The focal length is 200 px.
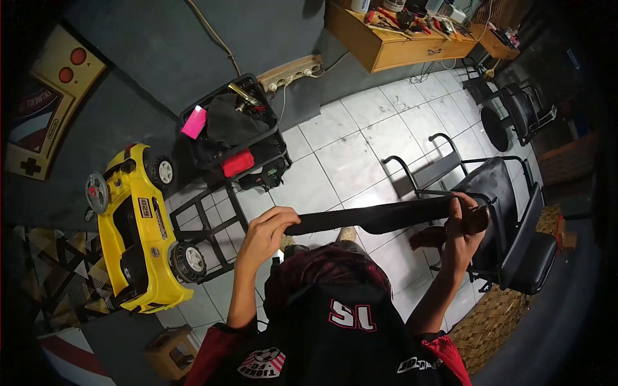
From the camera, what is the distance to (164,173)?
0.670m

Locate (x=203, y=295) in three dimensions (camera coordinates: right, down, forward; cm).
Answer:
(-79.6, 76.3, 125.9)

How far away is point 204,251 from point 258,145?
900mm

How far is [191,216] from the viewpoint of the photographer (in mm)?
1290

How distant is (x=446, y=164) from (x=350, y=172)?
0.688m

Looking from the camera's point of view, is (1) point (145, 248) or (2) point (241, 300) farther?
(1) point (145, 248)

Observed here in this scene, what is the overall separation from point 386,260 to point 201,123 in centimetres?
137.1

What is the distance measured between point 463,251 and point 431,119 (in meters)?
1.547

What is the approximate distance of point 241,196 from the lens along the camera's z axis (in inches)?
51.08

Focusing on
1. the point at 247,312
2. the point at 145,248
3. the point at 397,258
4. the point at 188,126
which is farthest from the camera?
the point at 397,258

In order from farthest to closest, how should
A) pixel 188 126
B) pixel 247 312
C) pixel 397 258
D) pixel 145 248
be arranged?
1. pixel 397 258
2. pixel 188 126
3. pixel 145 248
4. pixel 247 312

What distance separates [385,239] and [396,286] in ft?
1.195

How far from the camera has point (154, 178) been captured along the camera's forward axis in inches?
24.40

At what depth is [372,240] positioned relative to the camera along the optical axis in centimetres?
125.8

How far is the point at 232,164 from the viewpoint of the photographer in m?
0.946

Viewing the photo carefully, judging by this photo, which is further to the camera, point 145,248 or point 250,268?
point 145,248

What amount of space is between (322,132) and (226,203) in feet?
2.769

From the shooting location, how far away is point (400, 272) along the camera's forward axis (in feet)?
4.023

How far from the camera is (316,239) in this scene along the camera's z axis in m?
1.271

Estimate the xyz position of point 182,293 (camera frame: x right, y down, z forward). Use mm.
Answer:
(-423, 331, 527)

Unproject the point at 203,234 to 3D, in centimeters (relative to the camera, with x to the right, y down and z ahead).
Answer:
(-72.9, 25.9, 126.5)

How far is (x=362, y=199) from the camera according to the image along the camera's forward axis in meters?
1.248
